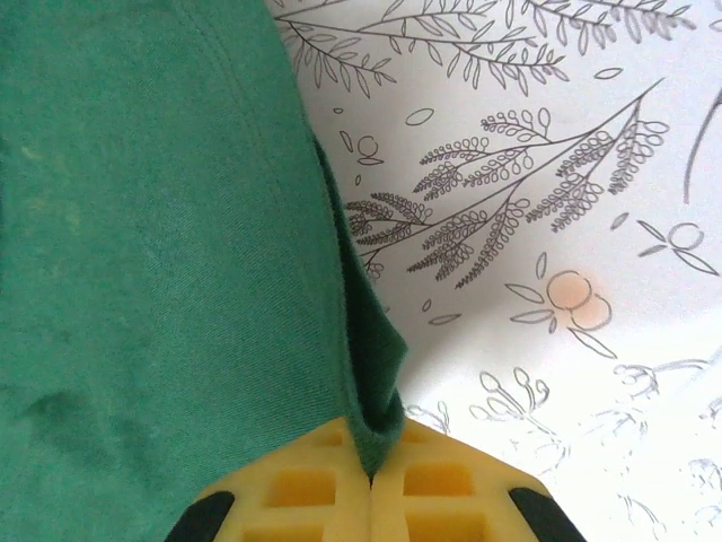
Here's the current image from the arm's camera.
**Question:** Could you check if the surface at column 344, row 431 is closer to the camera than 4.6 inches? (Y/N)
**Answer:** Y

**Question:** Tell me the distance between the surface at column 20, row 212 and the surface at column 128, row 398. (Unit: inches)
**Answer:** 3.0

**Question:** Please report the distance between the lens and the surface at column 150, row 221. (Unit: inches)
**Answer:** 5.4

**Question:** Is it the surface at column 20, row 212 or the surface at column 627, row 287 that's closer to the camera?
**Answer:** surface at column 627, row 287

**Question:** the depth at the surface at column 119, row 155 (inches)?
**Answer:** 5.5

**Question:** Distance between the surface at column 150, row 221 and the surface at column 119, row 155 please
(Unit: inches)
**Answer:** 1.0

